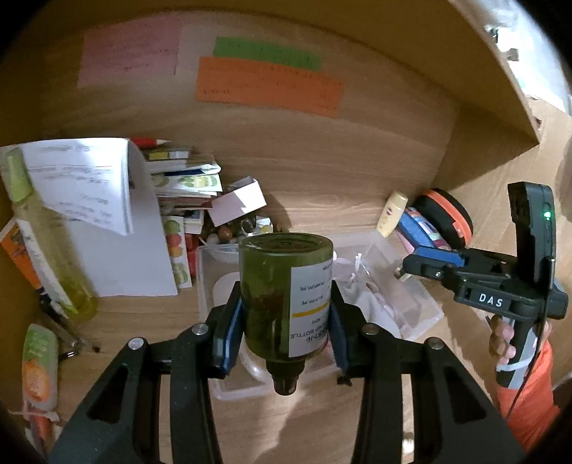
1. Checking: how far is the dark green bottle at pixel (282,292) from my camera right now? Report lengths in meters.
0.082 m.
2. Which has the larger distance to the camera, pixel (324,61) or pixel (443,293)?
Pixel (443,293).
3. Work out how far the white box at pixel (239,202) is from the camera's viewpoint. Report lengths in meters.
0.269 m.
4. Is it more than 0.1 m from the camera to pixel (189,234)? Return a boolean.
True
5. Please report the distance between the lens and pixel (387,98). Report lengths in meters.
0.302 m.
6. Would pixel (143,120) be more than 0.4 m from the camera in this shot? Return a boolean.
False
7. How far away from the viewer does pixel (432,216) sit? Report lengths in meters.
0.397 m.
